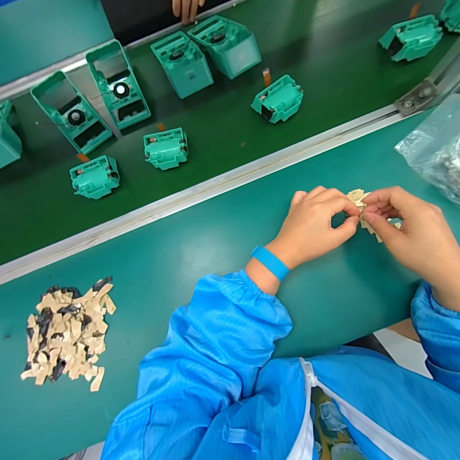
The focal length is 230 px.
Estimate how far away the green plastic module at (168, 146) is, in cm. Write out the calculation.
Opposite edges: (144, 149), (188, 149)
Actual size ≈ 8.5 cm
Apparent size = 188 − 144 = 44 px
Depth = focal length × actual size ÷ apparent size = 230 × 8.5 ÷ 44 = 44.4 cm
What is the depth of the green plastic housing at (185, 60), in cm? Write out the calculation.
Opposite edges: (168, 35), (199, 90)
Actual size ≈ 13.3 cm
Apparent size = √((199 − 168)² + (90 − 35)²) = 63 px
Depth = focal length × actual size ÷ apparent size = 230 × 13.3 ÷ 63 = 48.6 cm
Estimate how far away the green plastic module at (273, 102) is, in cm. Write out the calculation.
Opposite edges: (259, 114), (300, 85)
Actual size ≈ 9.4 cm
Apparent size = √((300 − 259)² + (114 − 85)²) = 50 px
Depth = focal length × actual size ÷ apparent size = 230 × 9.4 ÷ 50 = 43.2 cm
